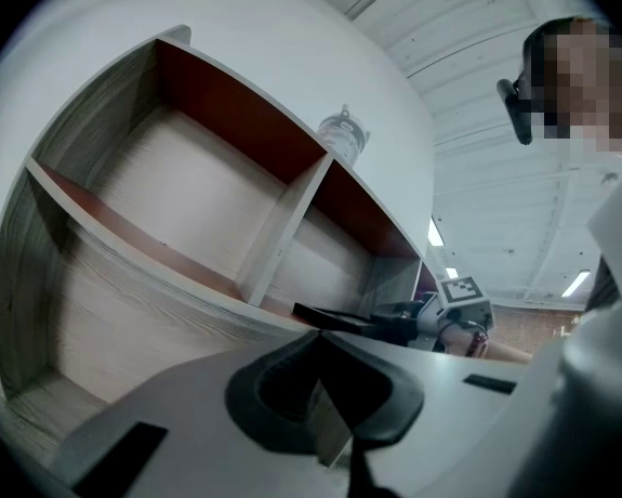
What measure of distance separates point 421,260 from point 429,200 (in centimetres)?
59.7

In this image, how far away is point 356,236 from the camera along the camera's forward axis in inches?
15.11

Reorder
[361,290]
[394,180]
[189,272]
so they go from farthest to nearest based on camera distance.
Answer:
[394,180] > [361,290] > [189,272]

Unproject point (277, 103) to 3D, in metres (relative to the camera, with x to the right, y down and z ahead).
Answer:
(-0.041, -0.174, 0.156)

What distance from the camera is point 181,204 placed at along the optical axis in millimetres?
211

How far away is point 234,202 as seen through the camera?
0.839 feet

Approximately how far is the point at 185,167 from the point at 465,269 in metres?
4.694

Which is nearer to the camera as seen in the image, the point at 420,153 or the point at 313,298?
the point at 313,298

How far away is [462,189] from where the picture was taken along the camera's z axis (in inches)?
59.87

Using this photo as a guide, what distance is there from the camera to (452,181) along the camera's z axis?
1509mm

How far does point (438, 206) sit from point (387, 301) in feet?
8.003

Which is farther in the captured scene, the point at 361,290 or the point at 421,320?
the point at 361,290

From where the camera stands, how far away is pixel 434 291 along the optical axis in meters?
0.460

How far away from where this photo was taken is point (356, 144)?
0.253m

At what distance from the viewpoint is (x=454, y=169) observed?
137.1 centimetres

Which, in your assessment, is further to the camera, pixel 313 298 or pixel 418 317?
pixel 313 298

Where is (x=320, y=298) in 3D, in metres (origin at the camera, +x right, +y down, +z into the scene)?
(0.021, 0.106, 0.343)

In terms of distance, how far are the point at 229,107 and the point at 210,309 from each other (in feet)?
0.972

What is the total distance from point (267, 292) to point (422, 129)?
1267 millimetres

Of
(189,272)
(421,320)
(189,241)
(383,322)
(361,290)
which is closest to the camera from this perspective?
(189,272)

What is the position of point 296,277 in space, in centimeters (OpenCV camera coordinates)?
(-2.7, 5.6, 31.4)

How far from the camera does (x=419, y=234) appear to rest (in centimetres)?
61.6

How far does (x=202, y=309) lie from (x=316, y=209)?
0.278 m
